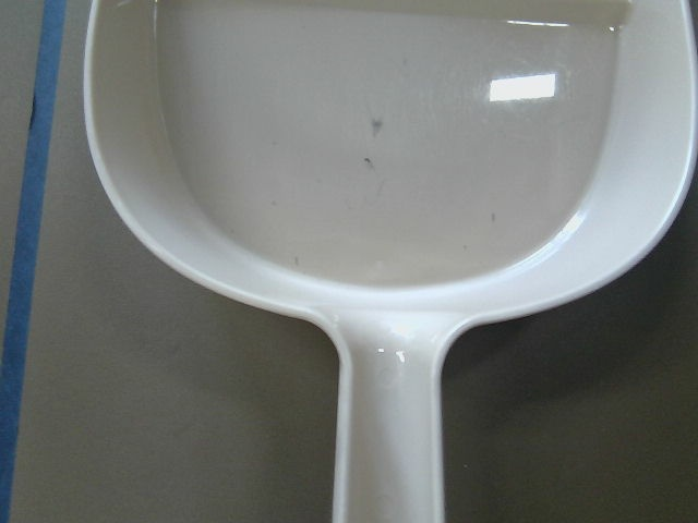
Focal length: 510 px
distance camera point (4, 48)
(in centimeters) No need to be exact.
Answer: 22 cm.
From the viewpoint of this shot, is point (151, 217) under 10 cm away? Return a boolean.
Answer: false
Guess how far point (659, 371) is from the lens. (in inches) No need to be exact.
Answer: Point (659, 371) sits about 8 in away.
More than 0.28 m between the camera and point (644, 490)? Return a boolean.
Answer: false
